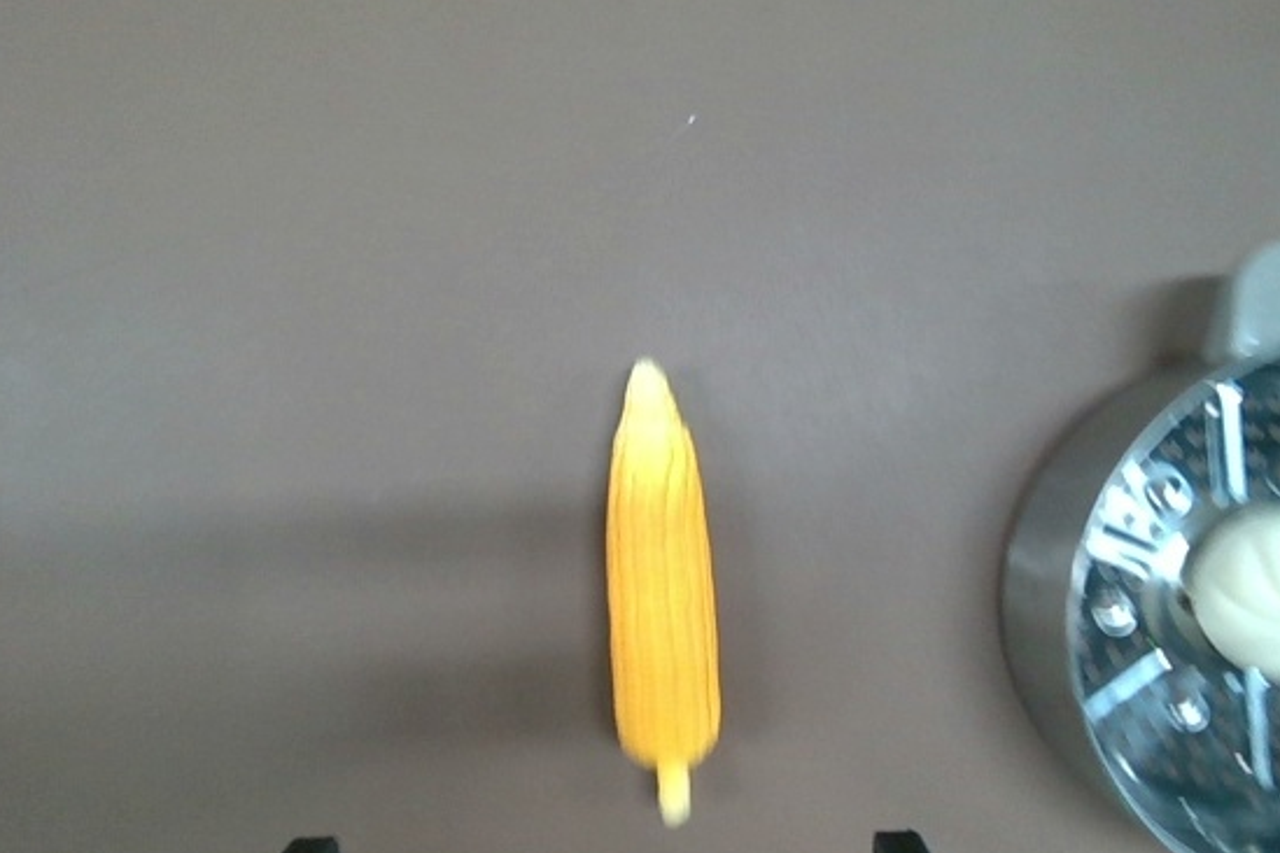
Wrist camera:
Prompt: is the corn seen at [660, 595] thinner than 0.03 m across
Response: no

Prompt: Before I go further, how long is the corn seen at [660, 595] in metres? Reply in plain English.
Response: Based on the photo, the length of the corn seen at [660, 595] is estimated at 0.214 m.

Prompt: Along the viewing direction, how far away is the corn seen at [660, 595] in metres? Reply in plain English.
Response: Measured from the camera, the corn seen at [660, 595] is 0.393 m away.

